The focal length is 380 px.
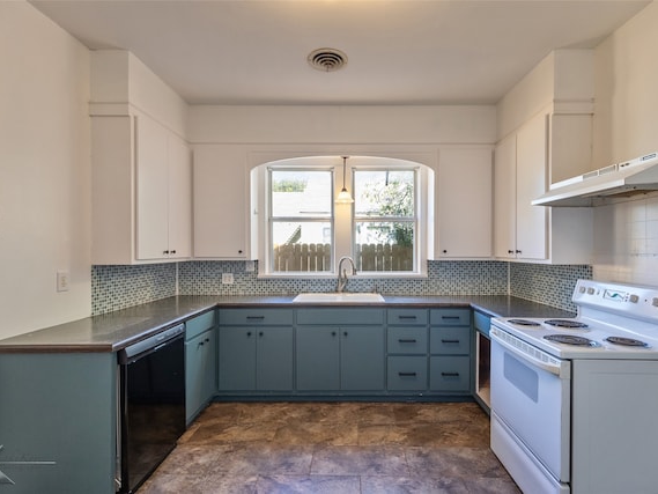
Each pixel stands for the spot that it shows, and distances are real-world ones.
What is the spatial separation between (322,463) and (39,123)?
2.52 metres

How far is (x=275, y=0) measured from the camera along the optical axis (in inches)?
77.1

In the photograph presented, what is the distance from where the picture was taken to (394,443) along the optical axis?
2.52 meters

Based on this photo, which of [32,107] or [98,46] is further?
[98,46]

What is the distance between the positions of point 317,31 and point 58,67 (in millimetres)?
1532

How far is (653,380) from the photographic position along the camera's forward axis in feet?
5.49

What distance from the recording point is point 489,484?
2.11m

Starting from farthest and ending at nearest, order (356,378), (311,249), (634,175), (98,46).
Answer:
(311,249)
(356,378)
(98,46)
(634,175)

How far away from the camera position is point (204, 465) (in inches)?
90.0

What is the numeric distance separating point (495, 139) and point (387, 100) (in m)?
1.01

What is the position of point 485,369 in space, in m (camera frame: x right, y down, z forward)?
(1.22, 0.95, 2.97)

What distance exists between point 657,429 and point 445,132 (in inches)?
98.8

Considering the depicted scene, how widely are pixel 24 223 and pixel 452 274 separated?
10.6ft

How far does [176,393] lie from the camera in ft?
7.87

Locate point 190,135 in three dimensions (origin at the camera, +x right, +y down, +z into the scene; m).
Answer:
(-1.23, -0.98, 3.37)

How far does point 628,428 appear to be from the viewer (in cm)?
168

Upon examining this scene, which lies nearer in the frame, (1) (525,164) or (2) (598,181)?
(2) (598,181)

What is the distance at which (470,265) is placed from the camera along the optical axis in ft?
11.8

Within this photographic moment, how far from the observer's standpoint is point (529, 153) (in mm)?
2724

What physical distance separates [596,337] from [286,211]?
272 cm

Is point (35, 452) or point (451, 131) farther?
point (451, 131)

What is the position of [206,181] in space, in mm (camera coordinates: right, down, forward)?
(-1091, -588, 3392)

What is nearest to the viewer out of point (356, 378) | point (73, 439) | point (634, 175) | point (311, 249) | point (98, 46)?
point (634, 175)
